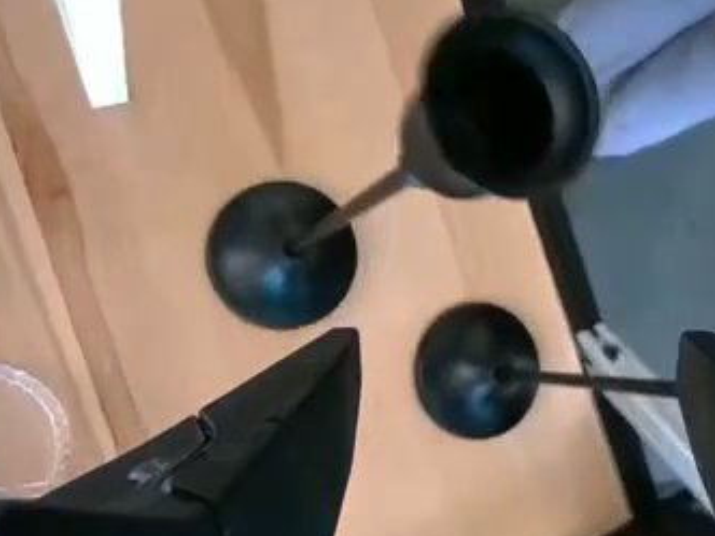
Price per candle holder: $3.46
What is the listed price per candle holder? $3.46
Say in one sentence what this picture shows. A close view from above of a light wooden surface with black, round-based objects on thin stems, and dark gripper fingers at the edges of the picture.
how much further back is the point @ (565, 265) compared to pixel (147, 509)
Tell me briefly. Around 31.8 cm deeper.
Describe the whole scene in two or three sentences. Two black domed bases with thin stems are on a light wooden surface, and one stem leads up to a black cup-shaped end close to the camera. Dark gripper fingers reach in from the lower left and the right edge. There is pale purple material at the top right, a grey area beyond the edge of the wood, and part of a clear round object at the lower left.
